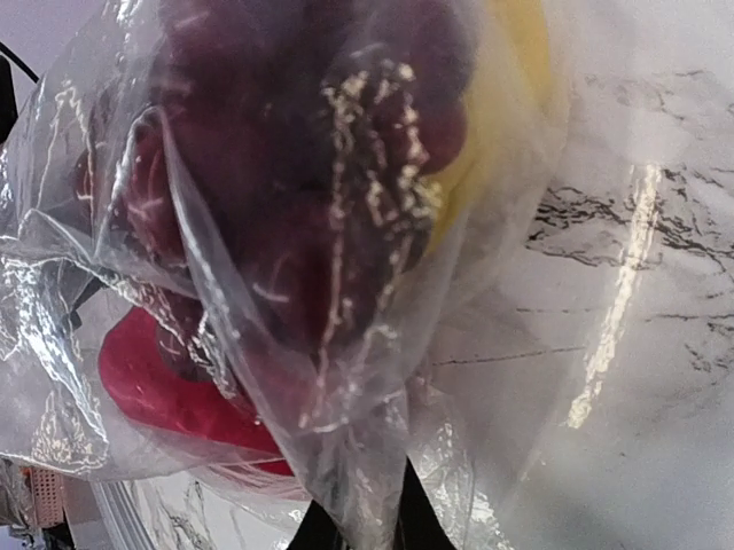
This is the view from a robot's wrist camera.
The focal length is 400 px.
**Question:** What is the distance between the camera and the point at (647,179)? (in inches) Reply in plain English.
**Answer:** The point at (647,179) has a depth from the camera of 3.3 in.

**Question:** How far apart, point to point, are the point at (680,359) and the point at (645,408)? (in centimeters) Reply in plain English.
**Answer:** Straight-line distance, the point at (680,359) to the point at (645,408): 1.5 cm.

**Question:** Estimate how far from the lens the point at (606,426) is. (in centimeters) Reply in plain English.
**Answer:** The point at (606,426) appears at a camera distance of 8.2 cm.

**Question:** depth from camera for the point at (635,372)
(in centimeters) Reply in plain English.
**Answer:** From where the picture was taken, the point at (635,372) is about 7.9 cm away.

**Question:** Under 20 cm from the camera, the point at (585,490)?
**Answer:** Yes.

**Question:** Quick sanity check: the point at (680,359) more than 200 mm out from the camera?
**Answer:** No.

